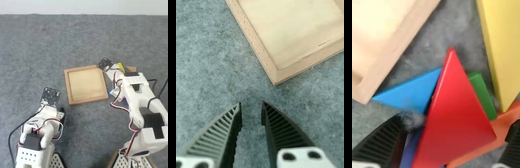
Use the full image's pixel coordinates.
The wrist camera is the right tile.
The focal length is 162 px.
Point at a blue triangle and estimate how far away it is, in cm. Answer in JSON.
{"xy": [409, 95], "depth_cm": 10.0}
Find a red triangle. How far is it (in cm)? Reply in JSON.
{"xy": [458, 119], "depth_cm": 10.0}
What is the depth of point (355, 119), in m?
0.114
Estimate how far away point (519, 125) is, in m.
0.101
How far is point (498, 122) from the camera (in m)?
0.113
